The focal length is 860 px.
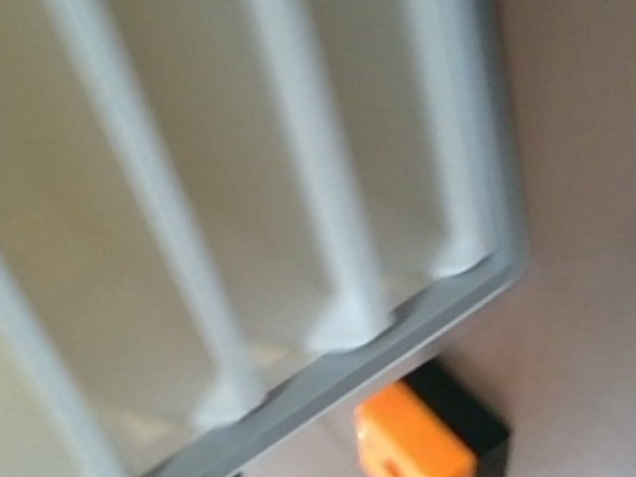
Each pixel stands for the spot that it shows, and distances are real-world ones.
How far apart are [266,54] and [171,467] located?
173mm

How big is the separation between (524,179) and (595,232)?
42 mm

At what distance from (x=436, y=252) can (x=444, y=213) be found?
0.068 feet

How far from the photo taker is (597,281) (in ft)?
1.235

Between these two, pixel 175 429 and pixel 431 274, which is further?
pixel 431 274

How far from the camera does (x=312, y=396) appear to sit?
1.233 feet

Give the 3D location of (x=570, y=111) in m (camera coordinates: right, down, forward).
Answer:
(0.101, -0.050, 0.342)

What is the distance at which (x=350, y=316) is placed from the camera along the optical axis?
0.379m

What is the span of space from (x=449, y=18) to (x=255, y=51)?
0.078 meters

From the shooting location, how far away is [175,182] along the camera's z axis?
12.14 inches

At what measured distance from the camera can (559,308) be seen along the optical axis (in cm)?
40.9

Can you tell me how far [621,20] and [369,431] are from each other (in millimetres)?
323

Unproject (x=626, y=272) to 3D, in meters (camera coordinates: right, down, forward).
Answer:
(0.130, 0.015, 0.357)

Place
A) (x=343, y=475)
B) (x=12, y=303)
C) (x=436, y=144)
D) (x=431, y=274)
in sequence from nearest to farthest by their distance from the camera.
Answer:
(x=12, y=303)
(x=436, y=144)
(x=431, y=274)
(x=343, y=475)

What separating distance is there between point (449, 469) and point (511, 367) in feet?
0.250

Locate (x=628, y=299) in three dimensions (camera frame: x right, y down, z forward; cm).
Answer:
(13.4, 2.6, 36.3)

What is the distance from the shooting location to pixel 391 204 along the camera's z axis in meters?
0.408

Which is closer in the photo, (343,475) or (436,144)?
(436,144)

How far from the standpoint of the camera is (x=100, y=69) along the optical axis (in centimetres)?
28.2

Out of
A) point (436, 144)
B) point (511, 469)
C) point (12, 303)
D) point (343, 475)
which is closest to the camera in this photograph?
point (12, 303)

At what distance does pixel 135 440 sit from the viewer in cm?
35.2

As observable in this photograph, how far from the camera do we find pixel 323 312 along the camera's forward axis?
389 mm
